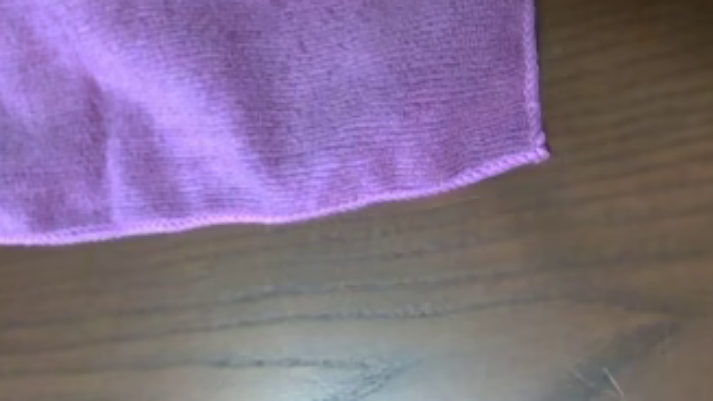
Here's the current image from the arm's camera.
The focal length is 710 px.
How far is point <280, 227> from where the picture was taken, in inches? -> Approximately 9.0 inches.
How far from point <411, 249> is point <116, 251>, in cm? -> Approximately 10.0 centimeters.
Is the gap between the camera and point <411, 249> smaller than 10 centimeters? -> No.
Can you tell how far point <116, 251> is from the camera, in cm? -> Approximately 24.4 centimeters.
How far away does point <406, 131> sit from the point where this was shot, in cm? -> Approximately 21.3 centimeters.
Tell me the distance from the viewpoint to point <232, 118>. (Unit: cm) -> Approximately 22.2 centimeters.
